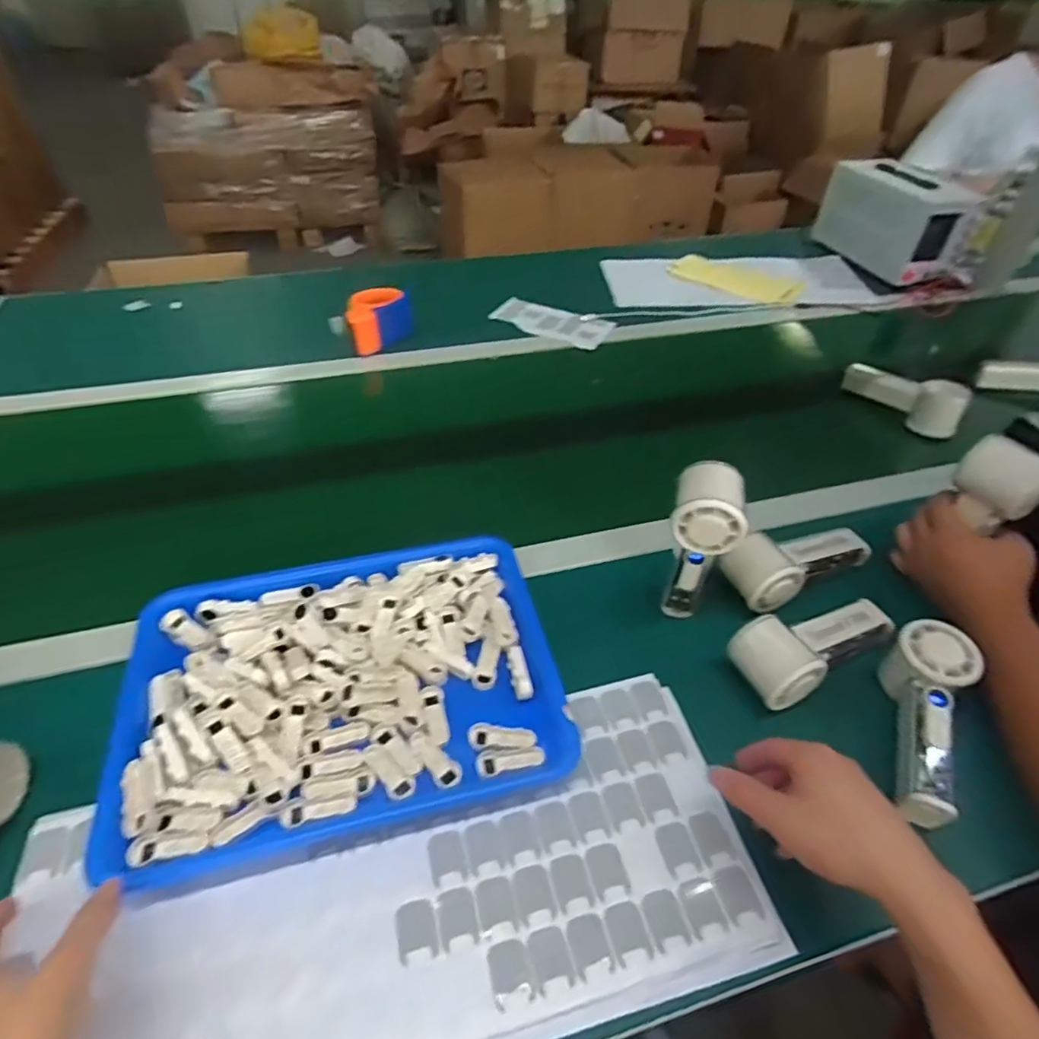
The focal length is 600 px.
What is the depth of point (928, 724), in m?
0.46
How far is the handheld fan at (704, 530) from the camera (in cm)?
54.2
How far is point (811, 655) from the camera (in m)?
0.51
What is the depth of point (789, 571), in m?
0.58
